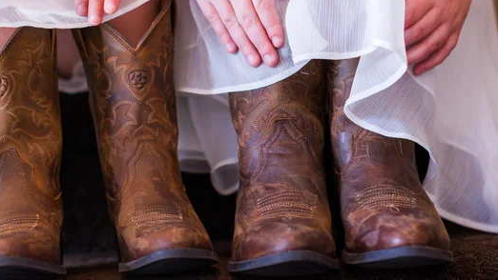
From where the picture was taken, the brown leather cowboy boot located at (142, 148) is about 84.7 cm away.
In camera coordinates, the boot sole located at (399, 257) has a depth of 73.8 cm.
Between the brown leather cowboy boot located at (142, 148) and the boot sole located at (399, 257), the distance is 25.9 cm.
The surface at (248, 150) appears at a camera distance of 85.1 cm.
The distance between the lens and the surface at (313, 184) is 81.8 cm.
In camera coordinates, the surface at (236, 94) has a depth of 87.4 cm.
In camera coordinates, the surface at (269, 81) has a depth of 84.4 cm.
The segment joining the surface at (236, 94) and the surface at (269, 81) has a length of 4.5 cm.
